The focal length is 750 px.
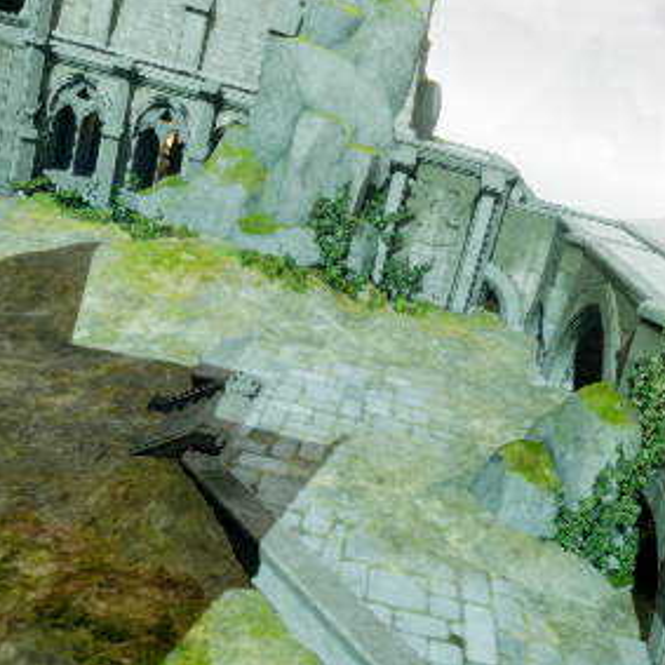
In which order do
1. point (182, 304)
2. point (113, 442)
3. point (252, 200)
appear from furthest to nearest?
point (252, 200) → point (182, 304) → point (113, 442)

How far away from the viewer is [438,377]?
898 inches

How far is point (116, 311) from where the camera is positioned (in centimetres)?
2240

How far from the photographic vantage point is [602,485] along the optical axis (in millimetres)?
13873

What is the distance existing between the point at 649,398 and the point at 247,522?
7.83 metres

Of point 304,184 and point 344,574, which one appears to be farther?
point 304,184

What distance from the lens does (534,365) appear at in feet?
83.3

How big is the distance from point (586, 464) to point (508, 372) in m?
10.6

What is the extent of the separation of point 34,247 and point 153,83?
856cm

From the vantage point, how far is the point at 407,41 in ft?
87.8

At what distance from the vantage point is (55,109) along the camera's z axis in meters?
30.3

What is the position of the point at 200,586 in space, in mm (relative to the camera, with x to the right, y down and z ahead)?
(-2064, 4146, 13363)

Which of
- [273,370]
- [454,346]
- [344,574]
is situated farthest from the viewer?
[454,346]

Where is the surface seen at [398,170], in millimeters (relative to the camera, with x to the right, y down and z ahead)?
(2584, -6217, 28057)

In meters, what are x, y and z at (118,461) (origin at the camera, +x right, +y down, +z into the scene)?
(-4.09, 2.48, 16.01)

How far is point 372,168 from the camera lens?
27046mm

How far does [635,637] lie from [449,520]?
3.95 m

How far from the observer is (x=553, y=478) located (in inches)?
589

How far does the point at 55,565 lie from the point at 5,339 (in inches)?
370

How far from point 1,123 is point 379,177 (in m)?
14.1

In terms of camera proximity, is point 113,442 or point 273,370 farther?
point 273,370

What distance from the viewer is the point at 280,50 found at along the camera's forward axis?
88.3 ft

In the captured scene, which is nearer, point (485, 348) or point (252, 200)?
point (485, 348)
